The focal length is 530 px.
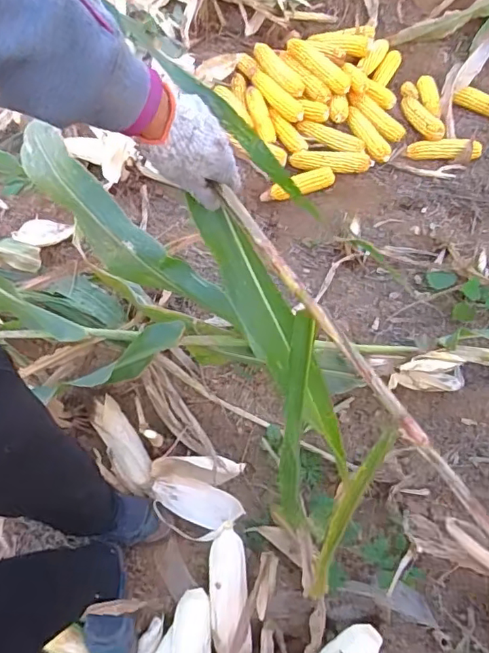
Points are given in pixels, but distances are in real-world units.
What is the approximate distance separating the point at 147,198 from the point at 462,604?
1224 millimetres

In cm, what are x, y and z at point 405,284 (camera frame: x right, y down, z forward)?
(40.7, -10.7, 132.2)

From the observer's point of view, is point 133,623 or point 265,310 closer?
point 265,310

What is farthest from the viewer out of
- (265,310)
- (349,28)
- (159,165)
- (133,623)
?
(349,28)

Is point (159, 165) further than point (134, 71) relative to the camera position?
Yes

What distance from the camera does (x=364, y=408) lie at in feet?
3.81

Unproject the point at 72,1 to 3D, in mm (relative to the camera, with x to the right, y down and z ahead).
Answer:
(-117, -221, 361)

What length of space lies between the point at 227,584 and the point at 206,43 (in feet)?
5.45

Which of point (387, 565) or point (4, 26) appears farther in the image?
point (387, 565)

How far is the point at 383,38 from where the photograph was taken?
1667 millimetres

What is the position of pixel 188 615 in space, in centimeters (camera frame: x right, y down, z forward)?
(-10.0, 52.2, 98.7)

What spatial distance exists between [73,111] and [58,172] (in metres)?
0.62

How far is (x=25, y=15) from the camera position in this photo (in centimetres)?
34.8

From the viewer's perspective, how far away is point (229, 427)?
1.21 meters

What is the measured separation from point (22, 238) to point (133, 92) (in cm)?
107.8

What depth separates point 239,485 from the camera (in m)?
1.18

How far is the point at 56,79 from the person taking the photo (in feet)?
1.23

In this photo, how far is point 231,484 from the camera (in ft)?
3.88

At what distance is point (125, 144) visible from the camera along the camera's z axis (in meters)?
1.42

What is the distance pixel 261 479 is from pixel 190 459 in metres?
0.16

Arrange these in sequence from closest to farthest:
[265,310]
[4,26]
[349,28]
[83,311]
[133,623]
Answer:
[4,26] → [265,310] → [133,623] → [83,311] → [349,28]

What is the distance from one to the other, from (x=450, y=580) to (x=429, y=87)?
4.349 ft

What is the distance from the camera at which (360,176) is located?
147.2 centimetres
